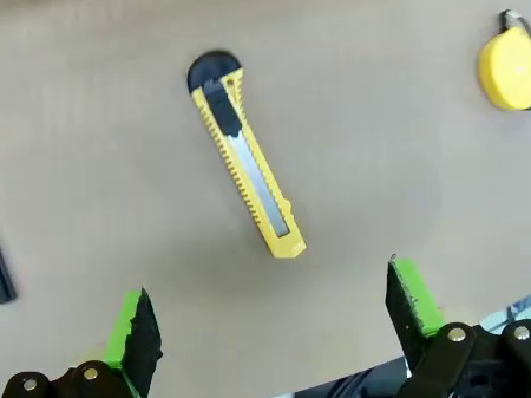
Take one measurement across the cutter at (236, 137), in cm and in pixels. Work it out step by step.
Physical span ≈ 14.3 cm
Edge pixels: (206, 52), (279, 258)
Span in pixels = √((279 − 206)² + (258 − 52)²) = 219 px
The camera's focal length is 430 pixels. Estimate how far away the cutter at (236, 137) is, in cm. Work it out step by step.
Distance from the camera = focal length × physical span / span in pixels = 430 × 14.3 / 219 = 28.1 cm
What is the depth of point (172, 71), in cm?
27.7
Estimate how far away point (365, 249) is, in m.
0.290
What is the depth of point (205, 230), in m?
0.282
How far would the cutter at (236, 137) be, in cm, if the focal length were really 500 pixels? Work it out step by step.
Distance from the camera = focal length × physical span / span in pixels = 500 × 14.3 / 219 = 32.6 cm
